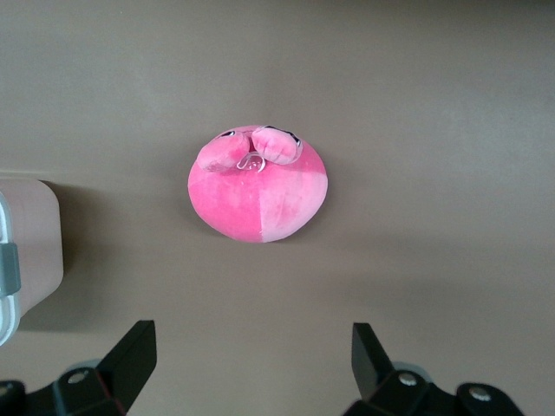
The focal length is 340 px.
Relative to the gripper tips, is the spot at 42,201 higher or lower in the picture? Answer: In the picture, the spot at 42,201 appears higher than the gripper tips.
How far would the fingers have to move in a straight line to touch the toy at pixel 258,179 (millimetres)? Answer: 257mm from the fingertips.
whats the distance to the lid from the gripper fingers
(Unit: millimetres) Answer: Distance is 397mm.
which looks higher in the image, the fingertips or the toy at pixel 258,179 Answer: The toy at pixel 258,179 is higher in the image.
